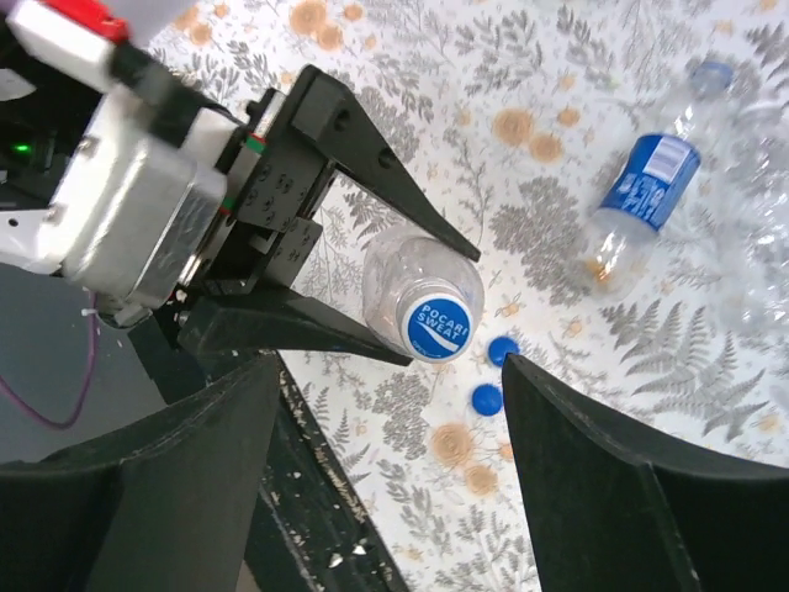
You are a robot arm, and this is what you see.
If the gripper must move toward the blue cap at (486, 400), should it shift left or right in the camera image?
right
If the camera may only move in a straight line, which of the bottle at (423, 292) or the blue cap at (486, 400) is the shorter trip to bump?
the bottle
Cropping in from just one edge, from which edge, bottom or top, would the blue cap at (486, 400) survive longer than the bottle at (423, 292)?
top
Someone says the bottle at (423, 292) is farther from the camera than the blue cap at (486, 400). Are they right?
no
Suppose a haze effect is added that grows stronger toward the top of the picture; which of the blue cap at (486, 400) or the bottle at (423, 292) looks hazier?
the bottle
